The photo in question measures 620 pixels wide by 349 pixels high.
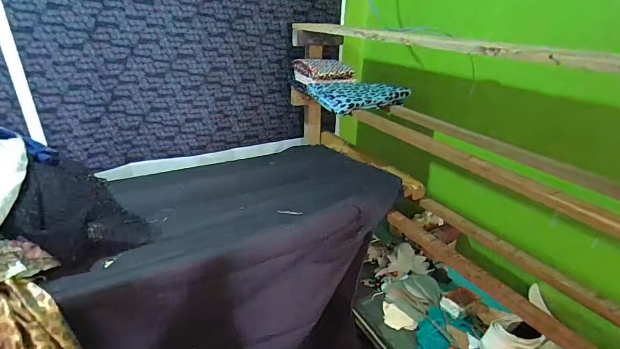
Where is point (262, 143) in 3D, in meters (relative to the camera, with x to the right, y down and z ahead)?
(-0.192, -0.123, 1.431)

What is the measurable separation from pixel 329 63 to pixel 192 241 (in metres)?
0.747

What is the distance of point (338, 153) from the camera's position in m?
1.283

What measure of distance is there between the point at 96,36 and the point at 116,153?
36.1 cm

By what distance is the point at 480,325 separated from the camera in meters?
0.931

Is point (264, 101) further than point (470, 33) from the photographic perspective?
Yes

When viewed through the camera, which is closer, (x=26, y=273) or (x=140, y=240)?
(x=26, y=273)

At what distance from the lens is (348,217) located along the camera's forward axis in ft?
3.160

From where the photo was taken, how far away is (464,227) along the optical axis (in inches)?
38.22

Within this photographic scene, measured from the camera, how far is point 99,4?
1.009 meters

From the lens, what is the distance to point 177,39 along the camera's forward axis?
114.1cm

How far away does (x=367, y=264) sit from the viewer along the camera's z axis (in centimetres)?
115.1

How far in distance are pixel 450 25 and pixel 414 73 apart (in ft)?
0.683

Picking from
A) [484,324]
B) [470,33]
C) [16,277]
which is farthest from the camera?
[470,33]

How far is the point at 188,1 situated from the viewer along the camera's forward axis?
1.112 m

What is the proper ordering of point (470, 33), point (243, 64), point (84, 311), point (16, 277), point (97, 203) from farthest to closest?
point (243, 64), point (470, 33), point (97, 203), point (84, 311), point (16, 277)

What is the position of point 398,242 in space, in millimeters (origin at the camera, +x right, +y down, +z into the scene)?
(305, 235, 1224)

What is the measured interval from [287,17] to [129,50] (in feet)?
1.775

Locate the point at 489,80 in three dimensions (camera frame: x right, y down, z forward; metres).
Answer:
(0.550, -0.289, 1.098)

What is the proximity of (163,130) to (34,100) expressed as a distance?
0.359 meters

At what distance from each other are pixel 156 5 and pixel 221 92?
0.329 m

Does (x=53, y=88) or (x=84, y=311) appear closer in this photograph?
(x=84, y=311)

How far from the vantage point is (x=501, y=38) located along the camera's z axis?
1.035 meters
